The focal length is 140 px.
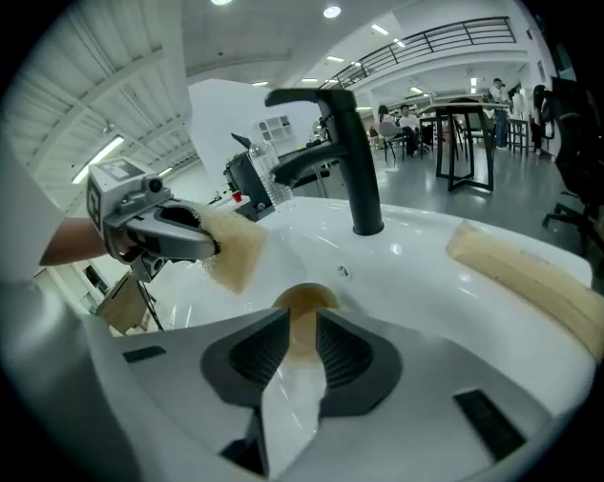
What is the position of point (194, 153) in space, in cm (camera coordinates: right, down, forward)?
(-338.8, -274.3, 345.9)

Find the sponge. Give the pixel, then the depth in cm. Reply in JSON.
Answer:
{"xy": [232, 249], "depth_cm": 12.6}

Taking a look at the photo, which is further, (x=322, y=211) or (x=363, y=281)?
(x=322, y=211)

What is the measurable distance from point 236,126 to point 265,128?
35.00 inches

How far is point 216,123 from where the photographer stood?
2301 mm

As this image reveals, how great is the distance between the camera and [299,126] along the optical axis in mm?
3706

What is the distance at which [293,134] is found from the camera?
3686 millimetres

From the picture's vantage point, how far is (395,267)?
14.5cm

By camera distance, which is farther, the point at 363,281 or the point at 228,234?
the point at 363,281

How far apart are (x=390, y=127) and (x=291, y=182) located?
335.4cm

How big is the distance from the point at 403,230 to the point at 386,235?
23 millimetres

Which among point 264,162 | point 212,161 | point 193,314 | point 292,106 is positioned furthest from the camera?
point 292,106

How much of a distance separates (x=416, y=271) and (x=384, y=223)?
90mm

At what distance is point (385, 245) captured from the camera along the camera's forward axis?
0.168 metres

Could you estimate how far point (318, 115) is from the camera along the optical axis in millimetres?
3931

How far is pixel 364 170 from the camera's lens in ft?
0.496

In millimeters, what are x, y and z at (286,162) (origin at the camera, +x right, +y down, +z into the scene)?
(-15, -78, 131)

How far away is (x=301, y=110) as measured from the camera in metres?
3.566
